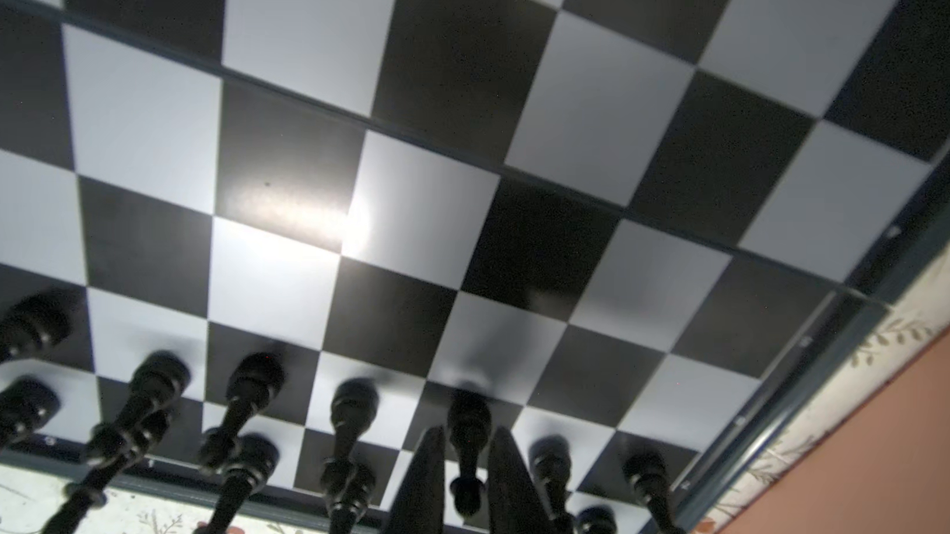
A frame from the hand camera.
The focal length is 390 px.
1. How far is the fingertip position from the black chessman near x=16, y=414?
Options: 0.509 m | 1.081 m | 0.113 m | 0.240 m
0.113 m
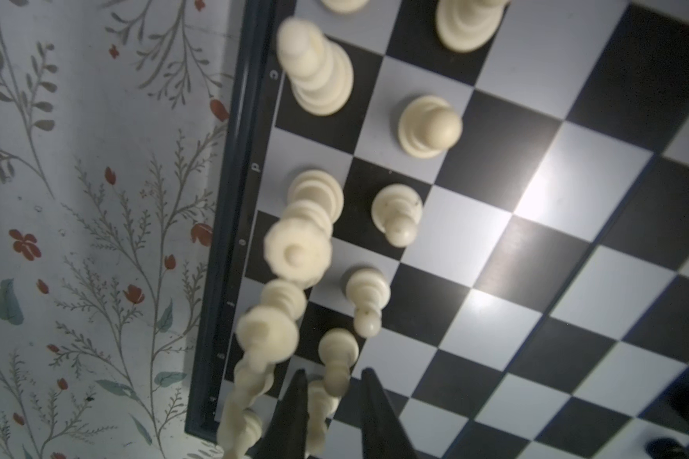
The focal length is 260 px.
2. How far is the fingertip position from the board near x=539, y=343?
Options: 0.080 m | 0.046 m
0.080 m
